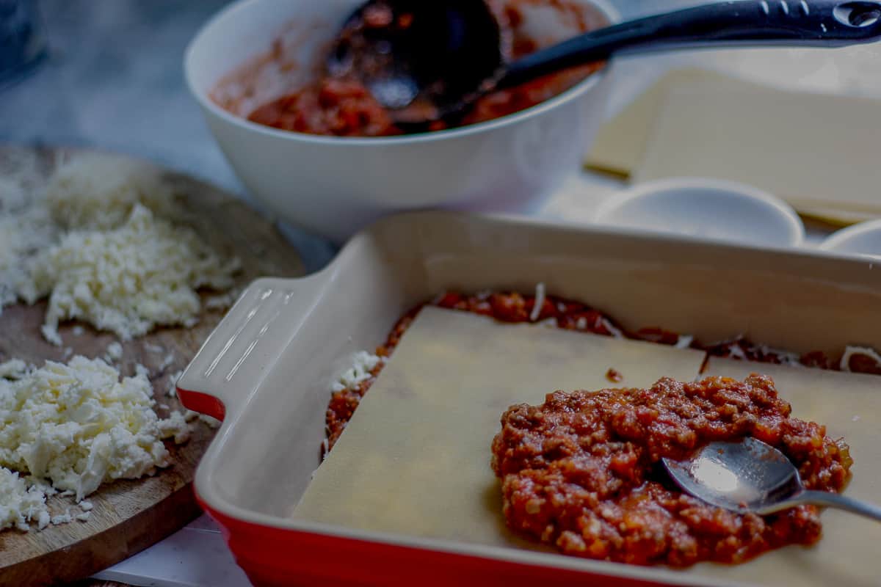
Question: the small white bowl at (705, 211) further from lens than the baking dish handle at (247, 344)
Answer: Yes.

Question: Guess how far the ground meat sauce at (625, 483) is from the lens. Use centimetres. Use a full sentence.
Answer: The camera sees the ground meat sauce at (625, 483) at a depth of 45.5 cm.

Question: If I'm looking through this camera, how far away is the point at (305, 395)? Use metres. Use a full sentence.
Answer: The estimated depth of the point at (305, 395) from the camera is 0.492 m.

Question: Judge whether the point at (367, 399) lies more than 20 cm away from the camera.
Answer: Yes.

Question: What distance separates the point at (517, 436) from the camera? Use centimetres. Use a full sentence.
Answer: From the lens, the point at (517, 436) is about 46.4 cm away.

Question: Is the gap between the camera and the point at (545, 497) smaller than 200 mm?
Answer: No.

